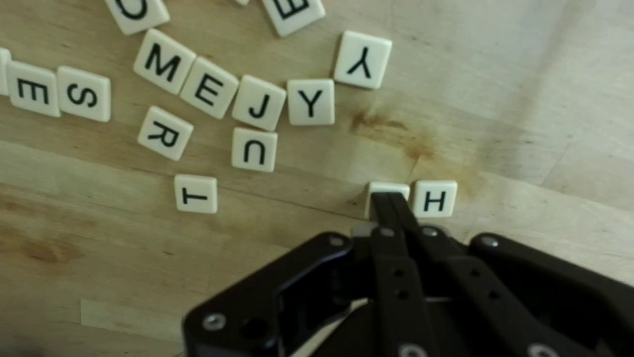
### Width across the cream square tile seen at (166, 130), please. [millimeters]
19 mm.

